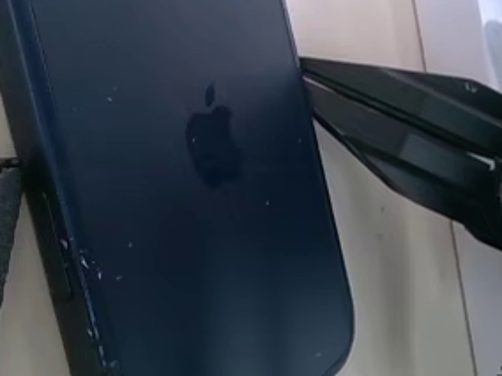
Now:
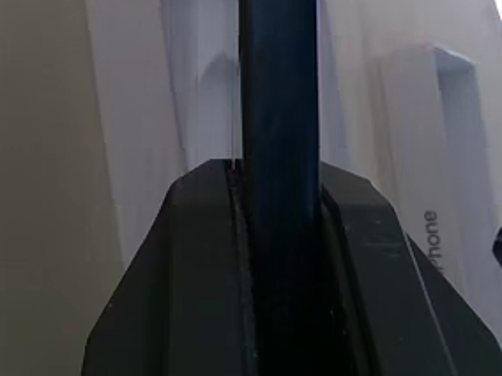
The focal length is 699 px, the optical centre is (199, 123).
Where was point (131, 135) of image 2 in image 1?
hidden
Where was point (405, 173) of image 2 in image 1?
out of view
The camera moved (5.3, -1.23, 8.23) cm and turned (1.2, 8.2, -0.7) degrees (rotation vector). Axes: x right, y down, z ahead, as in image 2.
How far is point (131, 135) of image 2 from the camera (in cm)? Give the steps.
Same point in image 1: hidden, so can't triangulate
Estimated depth ≈ 15.6 cm
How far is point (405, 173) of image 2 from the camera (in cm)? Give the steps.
Same point in image 1: out of view, so can't triangulate
Estimated depth ≈ 34.4 cm
